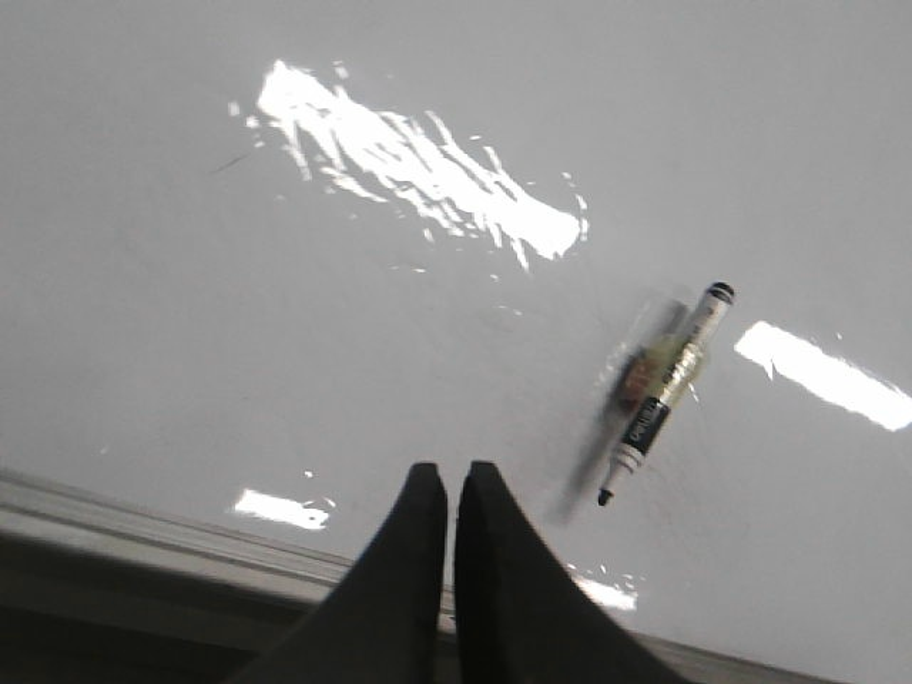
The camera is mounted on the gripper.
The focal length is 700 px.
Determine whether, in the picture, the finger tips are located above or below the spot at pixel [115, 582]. Above
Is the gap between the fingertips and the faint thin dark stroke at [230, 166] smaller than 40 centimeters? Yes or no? Yes
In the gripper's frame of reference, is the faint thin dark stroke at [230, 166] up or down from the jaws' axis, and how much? 3.1 centimeters up
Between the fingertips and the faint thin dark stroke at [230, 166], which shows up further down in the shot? The fingertips
